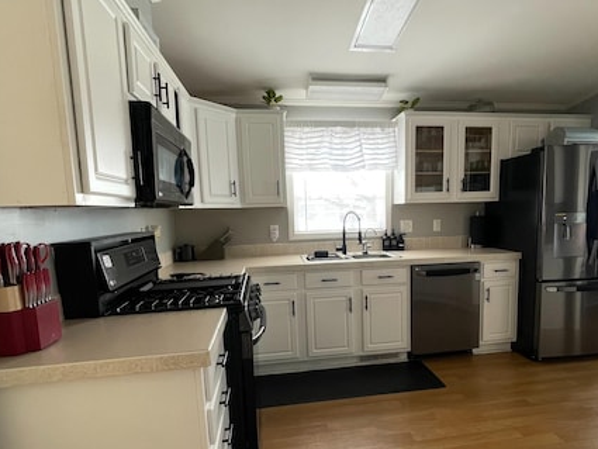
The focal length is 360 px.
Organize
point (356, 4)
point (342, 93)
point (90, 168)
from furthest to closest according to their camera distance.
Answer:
point (342, 93) > point (356, 4) > point (90, 168)

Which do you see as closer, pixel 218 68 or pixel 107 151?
pixel 107 151

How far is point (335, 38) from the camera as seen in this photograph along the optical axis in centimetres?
276

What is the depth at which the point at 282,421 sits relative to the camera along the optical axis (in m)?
2.25

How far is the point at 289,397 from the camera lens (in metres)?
2.56

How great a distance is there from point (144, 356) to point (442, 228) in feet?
10.8

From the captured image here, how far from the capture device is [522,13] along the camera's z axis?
2.54 m

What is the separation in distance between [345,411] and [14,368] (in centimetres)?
187

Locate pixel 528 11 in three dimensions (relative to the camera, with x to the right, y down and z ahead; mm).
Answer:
(1596, -1450, 2525)

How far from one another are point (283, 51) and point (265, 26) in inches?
12.0

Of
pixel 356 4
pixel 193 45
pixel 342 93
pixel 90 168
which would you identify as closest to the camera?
pixel 90 168

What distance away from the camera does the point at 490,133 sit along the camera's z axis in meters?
3.40

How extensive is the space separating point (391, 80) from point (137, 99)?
241 cm

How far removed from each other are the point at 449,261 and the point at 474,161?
1.09 metres

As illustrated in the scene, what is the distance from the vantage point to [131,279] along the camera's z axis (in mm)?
1902

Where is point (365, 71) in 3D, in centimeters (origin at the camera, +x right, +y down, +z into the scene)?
(58, -128, 320)

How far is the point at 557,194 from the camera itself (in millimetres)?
2797

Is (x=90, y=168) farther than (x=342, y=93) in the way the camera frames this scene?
No

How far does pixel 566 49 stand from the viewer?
9.67ft

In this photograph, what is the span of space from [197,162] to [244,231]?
93 centimetres

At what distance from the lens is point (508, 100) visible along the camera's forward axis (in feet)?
12.3

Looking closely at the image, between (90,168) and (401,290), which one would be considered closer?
(90,168)

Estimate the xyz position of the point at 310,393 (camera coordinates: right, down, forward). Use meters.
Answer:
(0.09, 1.27, 2.60)
